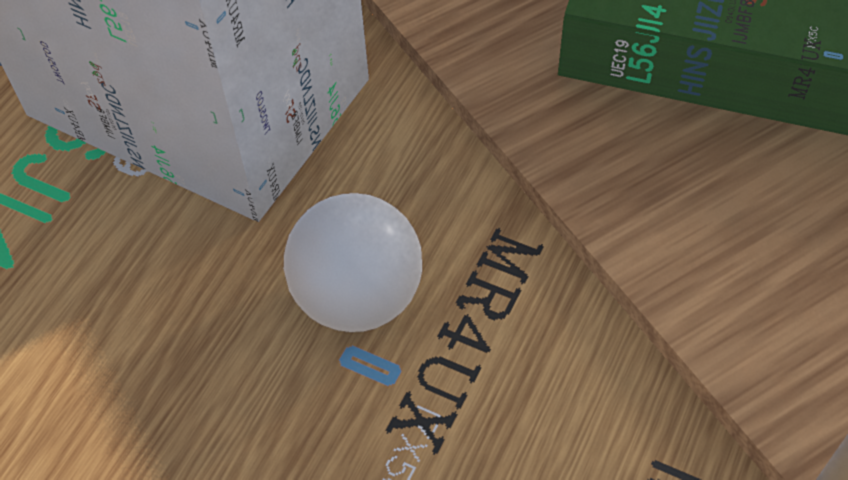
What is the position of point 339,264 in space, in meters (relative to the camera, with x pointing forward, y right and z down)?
(0.296, -0.023, 0.007)

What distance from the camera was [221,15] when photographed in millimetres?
282

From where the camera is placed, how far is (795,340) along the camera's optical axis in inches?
12.27

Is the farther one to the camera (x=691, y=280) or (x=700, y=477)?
(x=691, y=280)

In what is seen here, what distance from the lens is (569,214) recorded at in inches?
13.32

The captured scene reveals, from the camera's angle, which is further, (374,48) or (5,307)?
(374,48)

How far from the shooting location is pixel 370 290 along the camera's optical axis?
29.8cm

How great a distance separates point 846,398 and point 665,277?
0.060m

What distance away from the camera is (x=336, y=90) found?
362 mm

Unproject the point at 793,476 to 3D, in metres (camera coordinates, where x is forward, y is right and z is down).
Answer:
(0.289, 0.097, 0.062)

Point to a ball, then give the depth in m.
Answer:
(353, 262), 0.296 m

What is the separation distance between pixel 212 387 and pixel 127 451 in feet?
0.096

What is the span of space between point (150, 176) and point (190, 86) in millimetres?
66

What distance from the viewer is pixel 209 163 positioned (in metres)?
0.335

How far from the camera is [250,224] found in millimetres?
349

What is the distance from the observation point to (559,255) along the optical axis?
0.339 m

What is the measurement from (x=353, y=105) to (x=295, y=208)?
47mm

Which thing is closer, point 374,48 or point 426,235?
point 426,235
